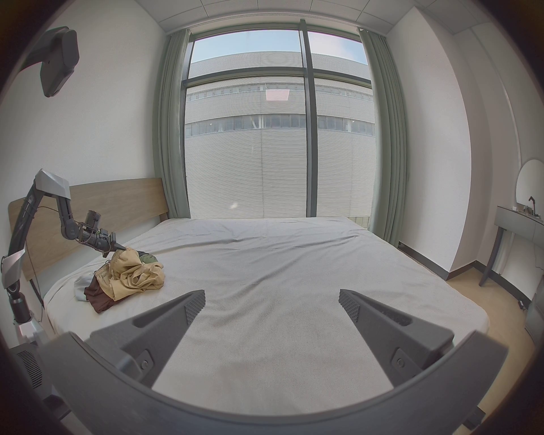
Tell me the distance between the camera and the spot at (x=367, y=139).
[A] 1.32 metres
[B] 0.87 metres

[A] 1.32 metres

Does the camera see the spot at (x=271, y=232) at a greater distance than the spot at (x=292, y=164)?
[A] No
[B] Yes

[A] No

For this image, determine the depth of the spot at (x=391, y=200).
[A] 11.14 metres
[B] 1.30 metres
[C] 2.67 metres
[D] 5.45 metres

[B] 1.30 metres

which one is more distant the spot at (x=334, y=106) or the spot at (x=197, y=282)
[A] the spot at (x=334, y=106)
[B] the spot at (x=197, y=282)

[A] the spot at (x=334, y=106)

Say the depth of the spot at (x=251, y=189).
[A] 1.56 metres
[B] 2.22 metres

[A] 1.56 metres

